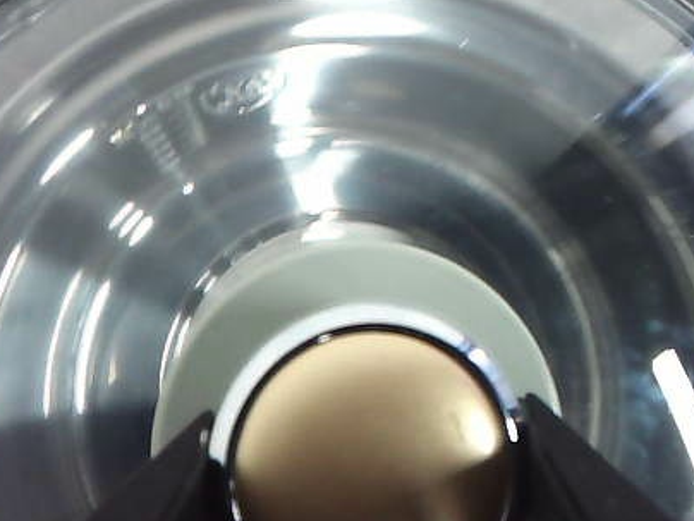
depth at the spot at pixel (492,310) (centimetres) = 13.7
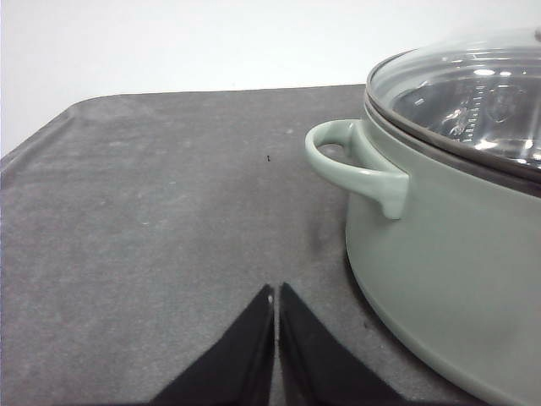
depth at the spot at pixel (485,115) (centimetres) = 31.5
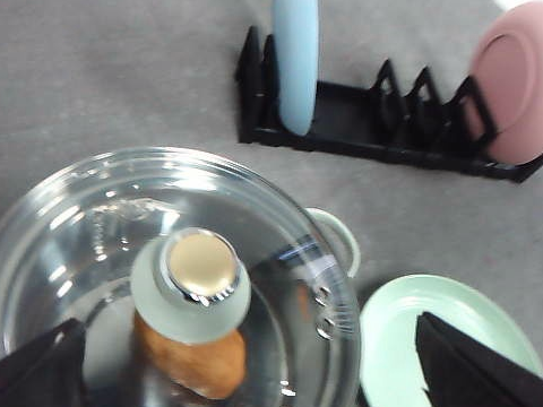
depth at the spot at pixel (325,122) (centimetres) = 68.0
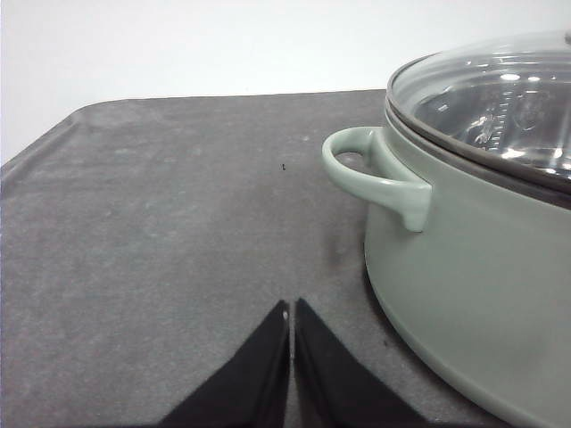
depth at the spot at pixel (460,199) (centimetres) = 16.6
